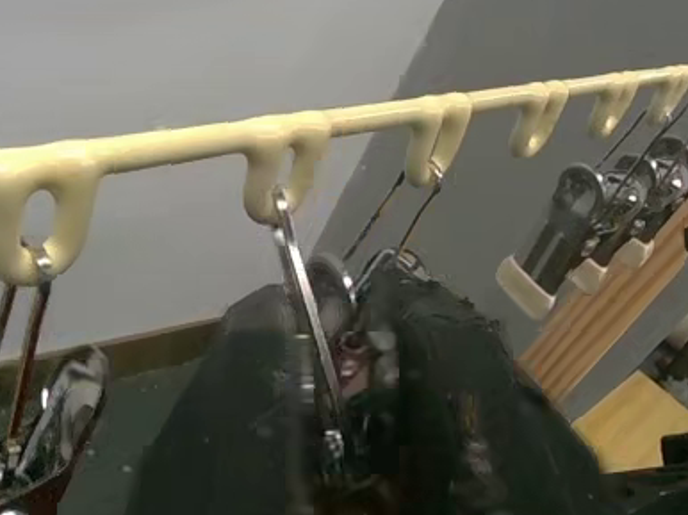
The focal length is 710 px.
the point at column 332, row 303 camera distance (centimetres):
10
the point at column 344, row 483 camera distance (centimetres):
8
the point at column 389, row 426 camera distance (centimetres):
8
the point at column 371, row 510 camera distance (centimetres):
8
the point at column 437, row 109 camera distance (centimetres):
12
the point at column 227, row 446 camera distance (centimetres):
6
